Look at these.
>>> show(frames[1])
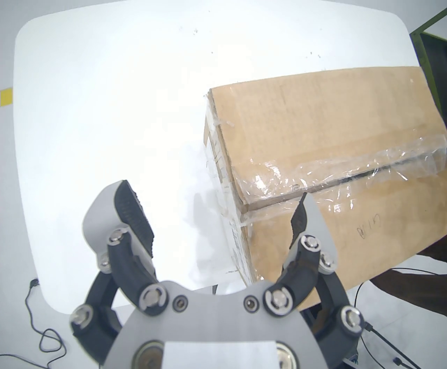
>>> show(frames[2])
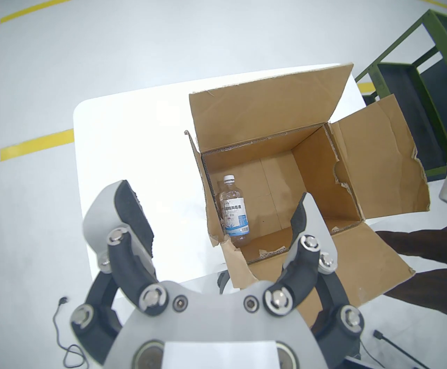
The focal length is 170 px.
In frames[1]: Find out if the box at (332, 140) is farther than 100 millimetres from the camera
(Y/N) Y
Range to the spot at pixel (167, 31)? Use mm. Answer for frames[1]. Estimated at 313 millimetres.
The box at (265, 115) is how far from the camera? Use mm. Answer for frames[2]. Its depth is about 309 millimetres.
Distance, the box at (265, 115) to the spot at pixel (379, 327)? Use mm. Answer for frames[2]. Straight line: 1711 millimetres.
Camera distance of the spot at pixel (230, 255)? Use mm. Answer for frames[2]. I'd say 219 millimetres.
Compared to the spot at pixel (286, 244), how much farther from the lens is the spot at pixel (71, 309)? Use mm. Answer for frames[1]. Looks like 118 millimetres.
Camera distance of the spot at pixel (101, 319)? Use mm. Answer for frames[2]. Its depth is about 65 millimetres.
